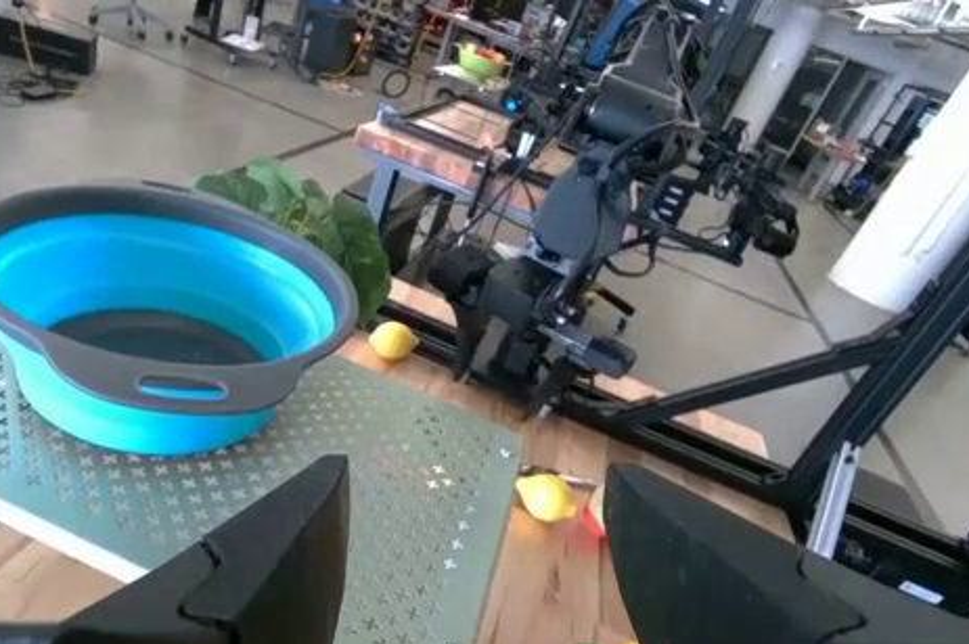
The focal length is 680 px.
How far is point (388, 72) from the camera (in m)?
5.031
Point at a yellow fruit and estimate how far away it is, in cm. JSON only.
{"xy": [543, 490], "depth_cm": 63.1}
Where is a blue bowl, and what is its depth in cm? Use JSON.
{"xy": [166, 310], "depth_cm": 43.2}
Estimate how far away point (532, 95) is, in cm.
174.1
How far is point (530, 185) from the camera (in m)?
1.733
